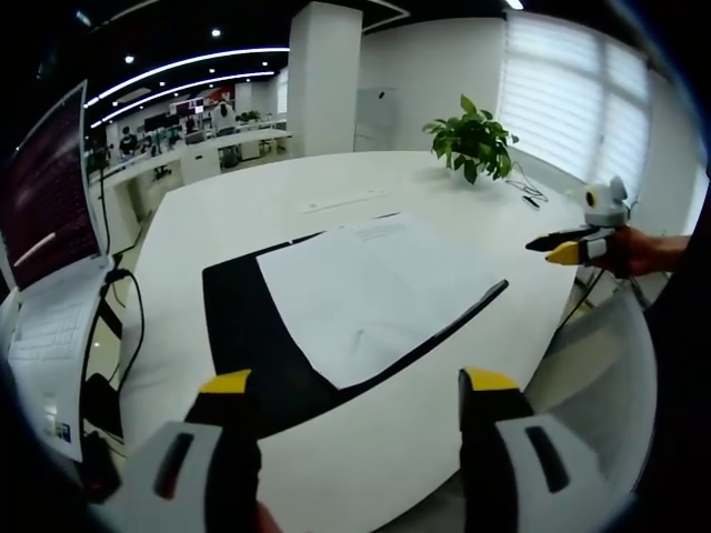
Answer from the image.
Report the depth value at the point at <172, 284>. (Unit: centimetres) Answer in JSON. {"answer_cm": 33.5}
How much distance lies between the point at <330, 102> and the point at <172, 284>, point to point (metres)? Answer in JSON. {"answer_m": 2.924}
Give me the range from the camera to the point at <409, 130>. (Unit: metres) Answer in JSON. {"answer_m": 2.768}
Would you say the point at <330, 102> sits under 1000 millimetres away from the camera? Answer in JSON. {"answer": false}
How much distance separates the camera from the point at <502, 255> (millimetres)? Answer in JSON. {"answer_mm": 467}
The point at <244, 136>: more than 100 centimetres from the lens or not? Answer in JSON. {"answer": true}
